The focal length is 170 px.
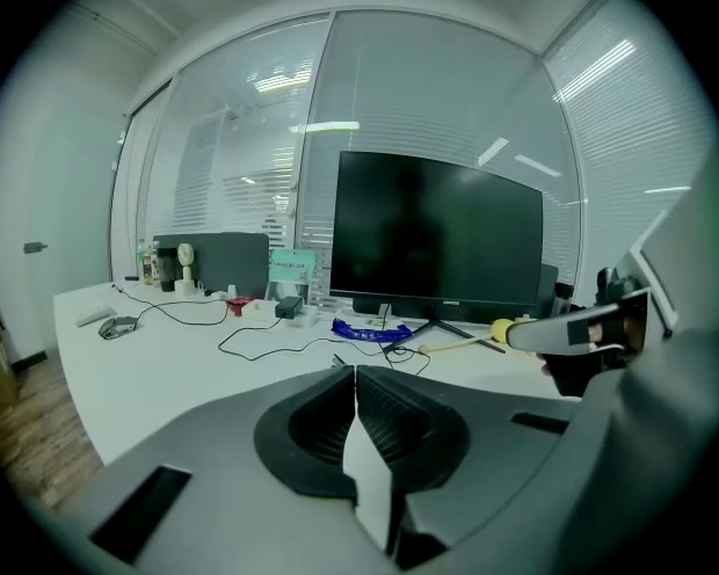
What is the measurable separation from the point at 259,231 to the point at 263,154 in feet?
1.018

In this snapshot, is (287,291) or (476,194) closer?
(476,194)

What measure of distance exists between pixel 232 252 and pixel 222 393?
521 mm

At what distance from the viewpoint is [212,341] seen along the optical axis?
12.39 inches

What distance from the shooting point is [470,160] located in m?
0.476

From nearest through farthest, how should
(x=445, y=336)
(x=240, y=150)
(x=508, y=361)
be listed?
(x=508, y=361) → (x=445, y=336) → (x=240, y=150)

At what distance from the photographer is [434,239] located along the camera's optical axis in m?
0.388

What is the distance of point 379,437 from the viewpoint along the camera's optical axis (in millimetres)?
80

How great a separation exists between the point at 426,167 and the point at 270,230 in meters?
0.531

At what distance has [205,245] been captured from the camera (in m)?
0.547

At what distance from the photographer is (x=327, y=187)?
52.8 centimetres

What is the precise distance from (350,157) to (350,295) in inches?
13.22

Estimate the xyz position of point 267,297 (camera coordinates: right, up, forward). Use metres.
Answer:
(-0.313, -0.035, 0.552)

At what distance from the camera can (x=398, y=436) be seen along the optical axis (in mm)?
66

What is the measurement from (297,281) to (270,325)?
0.552ft

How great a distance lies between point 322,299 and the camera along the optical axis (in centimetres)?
57.8

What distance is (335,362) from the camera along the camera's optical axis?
1.057ft

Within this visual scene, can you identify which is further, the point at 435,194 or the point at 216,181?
the point at 216,181

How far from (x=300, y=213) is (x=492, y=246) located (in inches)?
22.88

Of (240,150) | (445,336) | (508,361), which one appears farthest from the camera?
(240,150)

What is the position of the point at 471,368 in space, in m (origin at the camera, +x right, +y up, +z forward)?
(0.240, -0.173, 0.323)

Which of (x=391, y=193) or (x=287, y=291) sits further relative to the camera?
(x=287, y=291)

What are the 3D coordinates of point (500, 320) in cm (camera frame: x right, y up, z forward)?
(42.6, -10.2, 44.7)
